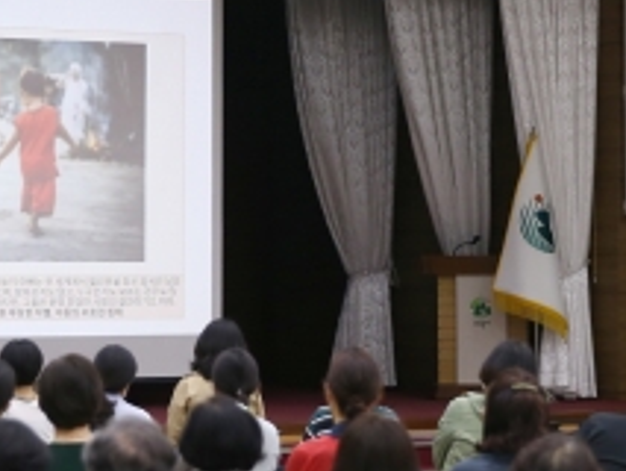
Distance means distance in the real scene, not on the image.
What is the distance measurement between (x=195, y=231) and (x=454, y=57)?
263 cm

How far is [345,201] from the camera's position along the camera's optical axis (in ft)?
47.5

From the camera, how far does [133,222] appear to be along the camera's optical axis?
1255 centimetres

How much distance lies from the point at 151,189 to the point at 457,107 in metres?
2.72

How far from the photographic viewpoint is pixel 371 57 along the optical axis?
1454 centimetres

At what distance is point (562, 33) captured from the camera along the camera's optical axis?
13898 mm

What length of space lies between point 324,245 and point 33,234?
166 inches

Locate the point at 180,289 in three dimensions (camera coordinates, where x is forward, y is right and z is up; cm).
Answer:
(1269, -86, -36)

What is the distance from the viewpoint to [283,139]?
1623cm

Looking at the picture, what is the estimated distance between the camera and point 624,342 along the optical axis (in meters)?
13.8

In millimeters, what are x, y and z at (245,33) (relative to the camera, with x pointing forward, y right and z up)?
(16156, -563, 1675)

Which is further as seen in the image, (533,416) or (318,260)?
(318,260)

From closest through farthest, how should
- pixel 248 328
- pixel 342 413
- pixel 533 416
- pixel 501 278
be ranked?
1. pixel 533 416
2. pixel 342 413
3. pixel 501 278
4. pixel 248 328

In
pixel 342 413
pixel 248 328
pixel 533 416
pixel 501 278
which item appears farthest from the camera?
pixel 248 328

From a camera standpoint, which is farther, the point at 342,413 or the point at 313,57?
the point at 313,57

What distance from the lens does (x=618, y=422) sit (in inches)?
242

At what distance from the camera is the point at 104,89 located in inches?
492

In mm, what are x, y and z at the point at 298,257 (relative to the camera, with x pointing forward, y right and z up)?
(16144, -123, -183)

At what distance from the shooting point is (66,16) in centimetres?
1241

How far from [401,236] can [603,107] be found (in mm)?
2181

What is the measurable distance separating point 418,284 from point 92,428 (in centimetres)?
928

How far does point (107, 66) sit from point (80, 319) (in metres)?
1.64
